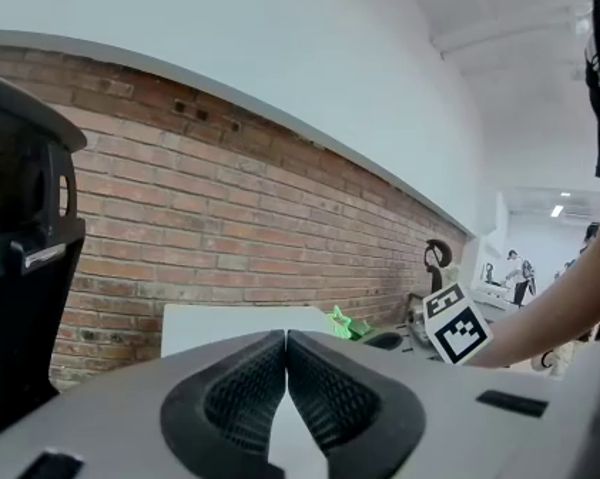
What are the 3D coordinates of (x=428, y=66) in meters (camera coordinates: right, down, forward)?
(0.971, -1.241, 1.178)

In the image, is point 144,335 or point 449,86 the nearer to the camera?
point 144,335

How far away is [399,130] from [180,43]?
1.040m

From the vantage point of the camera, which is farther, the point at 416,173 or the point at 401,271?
the point at 401,271

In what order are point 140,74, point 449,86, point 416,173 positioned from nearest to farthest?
point 140,74, point 416,173, point 449,86

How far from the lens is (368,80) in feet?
2.664

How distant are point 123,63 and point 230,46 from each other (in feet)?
1.020

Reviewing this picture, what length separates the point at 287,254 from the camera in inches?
33.84

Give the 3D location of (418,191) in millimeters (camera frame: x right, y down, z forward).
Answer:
(708, -275, 1187)

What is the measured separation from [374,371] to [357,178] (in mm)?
1064

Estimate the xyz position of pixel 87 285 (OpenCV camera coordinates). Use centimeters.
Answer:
(-61.5, 15.0, 46.0)

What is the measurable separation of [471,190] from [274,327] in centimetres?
243.4

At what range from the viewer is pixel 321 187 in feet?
2.984

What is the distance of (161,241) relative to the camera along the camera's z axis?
0.579m

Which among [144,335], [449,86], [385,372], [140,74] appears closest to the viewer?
[385,372]

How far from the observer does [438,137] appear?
130.5 centimetres

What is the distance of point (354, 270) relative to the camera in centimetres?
113.3

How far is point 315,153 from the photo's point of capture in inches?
34.04

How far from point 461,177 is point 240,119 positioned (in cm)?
197.6

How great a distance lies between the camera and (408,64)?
1012mm

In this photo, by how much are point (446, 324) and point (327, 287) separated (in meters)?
0.823

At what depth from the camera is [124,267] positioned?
52.3 cm

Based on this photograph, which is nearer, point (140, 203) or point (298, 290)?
point (140, 203)
